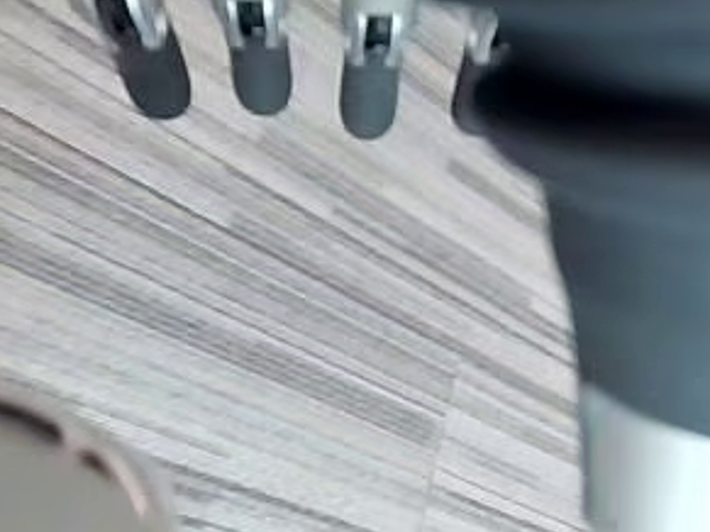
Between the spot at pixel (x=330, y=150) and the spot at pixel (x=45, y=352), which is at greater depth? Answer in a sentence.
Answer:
Ranking the spot at pixel (x=330, y=150) and the spot at pixel (x=45, y=352) by depth, the farther comes out as the spot at pixel (x=330, y=150).
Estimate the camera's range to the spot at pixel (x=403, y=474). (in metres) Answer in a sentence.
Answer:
The distance between the lens and the spot at pixel (x=403, y=474) is 0.709 m.
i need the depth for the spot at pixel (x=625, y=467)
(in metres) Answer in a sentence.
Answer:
Along the camera's viewing axis, the spot at pixel (x=625, y=467) is 0.049 m out.
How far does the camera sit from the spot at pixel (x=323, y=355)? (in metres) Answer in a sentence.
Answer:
The spot at pixel (x=323, y=355) sits 0.689 m from the camera.
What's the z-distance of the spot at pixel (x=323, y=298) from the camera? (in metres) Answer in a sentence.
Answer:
In this image, the depth of the spot at pixel (x=323, y=298) is roughly 0.701 m.
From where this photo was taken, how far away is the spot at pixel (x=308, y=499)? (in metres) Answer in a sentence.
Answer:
The camera sees the spot at pixel (x=308, y=499) at a depth of 0.655 m.
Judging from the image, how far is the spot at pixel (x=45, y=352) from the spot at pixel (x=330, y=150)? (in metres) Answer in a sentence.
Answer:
Going straight from the spot at pixel (x=45, y=352) to the spot at pixel (x=330, y=150) covers 0.329 m.
